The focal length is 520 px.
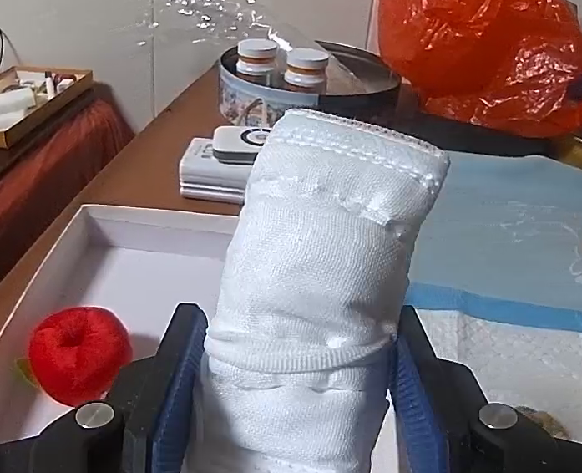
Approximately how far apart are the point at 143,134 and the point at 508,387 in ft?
1.652

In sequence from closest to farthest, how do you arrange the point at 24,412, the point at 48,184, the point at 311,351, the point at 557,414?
the point at 311,351
the point at 24,412
the point at 557,414
the point at 48,184

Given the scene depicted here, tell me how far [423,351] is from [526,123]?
0.574 meters

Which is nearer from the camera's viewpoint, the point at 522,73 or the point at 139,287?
the point at 139,287

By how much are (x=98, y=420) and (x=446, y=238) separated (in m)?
0.467

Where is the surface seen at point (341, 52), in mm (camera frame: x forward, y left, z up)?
(788, -81, 295)

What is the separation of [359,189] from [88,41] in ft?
3.193

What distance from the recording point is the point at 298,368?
9.5cm

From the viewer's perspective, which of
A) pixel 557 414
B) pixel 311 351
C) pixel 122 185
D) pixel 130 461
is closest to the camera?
pixel 130 461

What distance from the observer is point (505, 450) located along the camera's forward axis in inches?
2.77

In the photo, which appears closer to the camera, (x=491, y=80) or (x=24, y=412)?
(x=24, y=412)

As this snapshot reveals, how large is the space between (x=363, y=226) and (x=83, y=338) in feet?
0.846

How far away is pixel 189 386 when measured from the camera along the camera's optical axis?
9.7 cm

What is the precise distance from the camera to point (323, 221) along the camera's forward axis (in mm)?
100

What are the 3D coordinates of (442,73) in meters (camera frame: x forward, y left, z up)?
(0.606, -0.192, 0.203)

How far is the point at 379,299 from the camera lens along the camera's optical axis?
0.330 feet

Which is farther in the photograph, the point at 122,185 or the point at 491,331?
the point at 122,185

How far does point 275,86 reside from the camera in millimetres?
638

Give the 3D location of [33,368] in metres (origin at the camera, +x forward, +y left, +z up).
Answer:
(0.288, 0.161, -0.086)

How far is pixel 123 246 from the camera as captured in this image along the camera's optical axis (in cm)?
44.4

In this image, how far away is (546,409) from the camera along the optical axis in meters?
0.337

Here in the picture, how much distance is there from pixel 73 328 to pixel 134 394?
24.5 cm

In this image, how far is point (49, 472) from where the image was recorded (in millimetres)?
64
